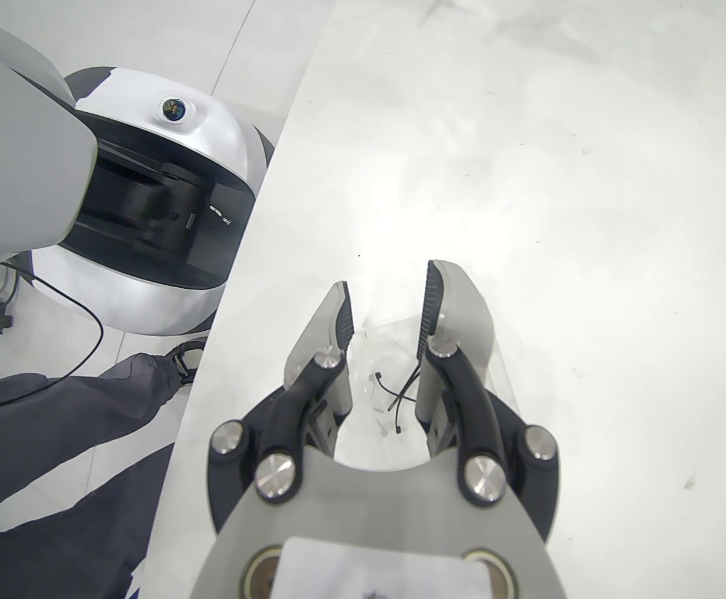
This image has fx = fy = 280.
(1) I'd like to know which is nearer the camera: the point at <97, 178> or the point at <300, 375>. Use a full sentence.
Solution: Of the point at <97, 178> and the point at <300, 375>, the one in front from the camera's view is the point at <300, 375>.
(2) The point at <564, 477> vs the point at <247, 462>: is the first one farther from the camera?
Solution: yes
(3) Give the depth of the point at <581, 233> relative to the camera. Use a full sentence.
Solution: Along the camera's viewing axis, the point at <581, 233> is 7.8 inches out.
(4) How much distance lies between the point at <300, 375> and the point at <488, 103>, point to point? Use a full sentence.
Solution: As the crow flies, the point at <300, 375> to the point at <488, 103> is 9.7 inches.
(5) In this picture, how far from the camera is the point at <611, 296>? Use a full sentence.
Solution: Seen from the camera, the point at <611, 296> lies at a depth of 7.7 inches.
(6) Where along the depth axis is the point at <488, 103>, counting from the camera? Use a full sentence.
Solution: The camera's distance to the point at <488, 103> comes out to 8.1 inches.
